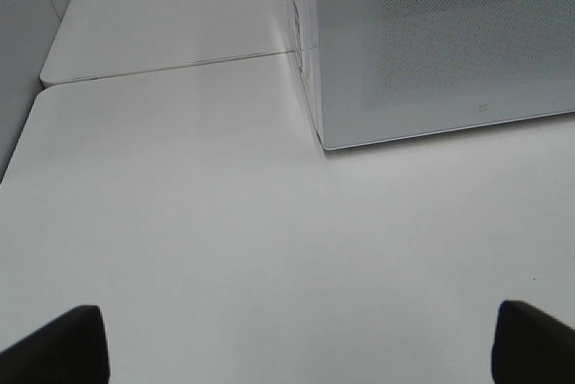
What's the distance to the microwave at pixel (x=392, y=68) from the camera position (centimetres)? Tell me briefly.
Somewhere near 44.4 centimetres.
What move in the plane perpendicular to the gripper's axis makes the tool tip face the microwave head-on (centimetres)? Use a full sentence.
9.0 centimetres to the right and 3.9 centimetres up should do it.
